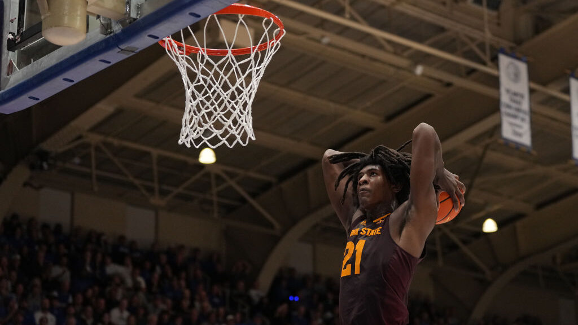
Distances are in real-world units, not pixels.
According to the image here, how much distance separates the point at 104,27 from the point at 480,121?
12.3 metres

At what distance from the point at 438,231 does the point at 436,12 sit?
29.8ft

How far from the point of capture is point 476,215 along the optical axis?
878 inches

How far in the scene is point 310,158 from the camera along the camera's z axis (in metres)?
20.4

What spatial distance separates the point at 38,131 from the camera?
15648 millimetres

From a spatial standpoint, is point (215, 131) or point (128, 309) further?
point (128, 309)

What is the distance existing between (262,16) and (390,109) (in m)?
12.0

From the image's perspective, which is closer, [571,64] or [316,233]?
[571,64]

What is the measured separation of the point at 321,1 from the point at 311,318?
7.24 meters

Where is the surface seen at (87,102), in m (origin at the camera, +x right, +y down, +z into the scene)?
(-3.26, -0.97, 14.55)

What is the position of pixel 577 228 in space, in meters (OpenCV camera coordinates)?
(7.29, 1.66, 22.67)

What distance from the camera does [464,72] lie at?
16.8m

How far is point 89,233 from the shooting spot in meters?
17.9

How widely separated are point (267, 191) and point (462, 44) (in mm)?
6201

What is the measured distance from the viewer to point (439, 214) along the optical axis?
5.09 m

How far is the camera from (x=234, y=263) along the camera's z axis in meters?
22.2

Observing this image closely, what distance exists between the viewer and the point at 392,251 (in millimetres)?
4797

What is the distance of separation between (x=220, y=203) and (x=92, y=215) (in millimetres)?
3333

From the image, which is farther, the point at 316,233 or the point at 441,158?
the point at 316,233

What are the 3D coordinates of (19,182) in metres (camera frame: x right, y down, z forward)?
(-4.85, 0.36, 16.16)

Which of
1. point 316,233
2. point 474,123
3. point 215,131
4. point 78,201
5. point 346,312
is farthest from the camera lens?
point 316,233

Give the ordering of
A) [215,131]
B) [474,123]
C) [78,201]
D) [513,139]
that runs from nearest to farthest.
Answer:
[215,131] < [513,139] < [474,123] < [78,201]

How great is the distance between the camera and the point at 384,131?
1875cm
